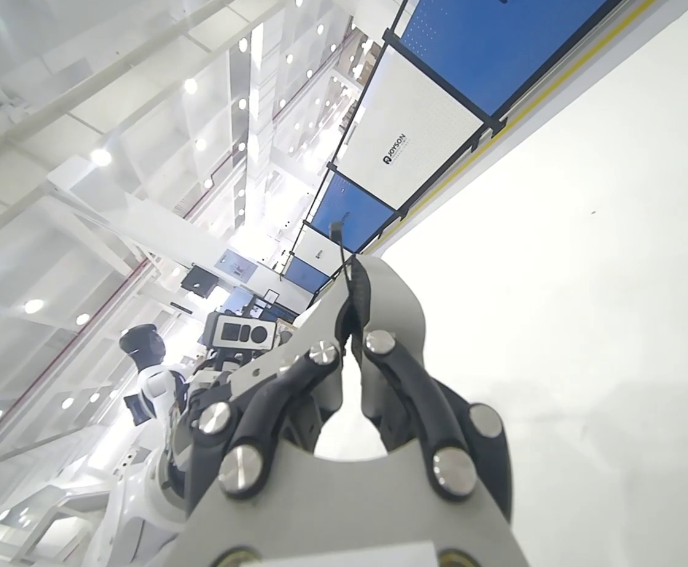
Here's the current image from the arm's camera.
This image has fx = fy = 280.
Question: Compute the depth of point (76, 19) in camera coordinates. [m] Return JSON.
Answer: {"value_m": 2.701}

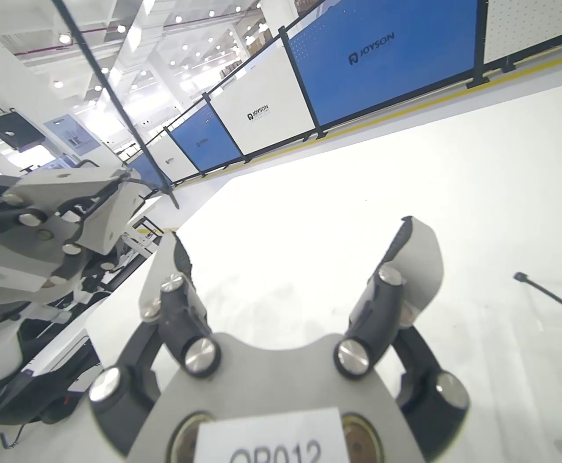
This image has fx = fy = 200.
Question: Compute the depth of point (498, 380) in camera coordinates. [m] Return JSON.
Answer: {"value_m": 0.124}

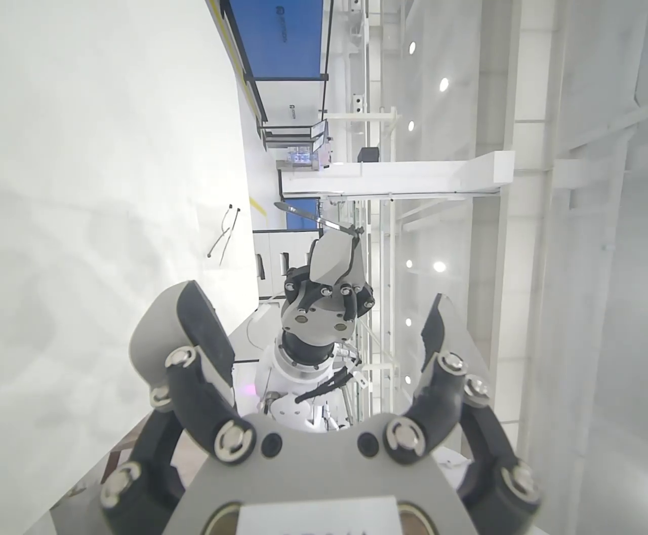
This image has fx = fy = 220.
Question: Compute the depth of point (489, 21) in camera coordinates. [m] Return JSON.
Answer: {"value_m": 2.778}

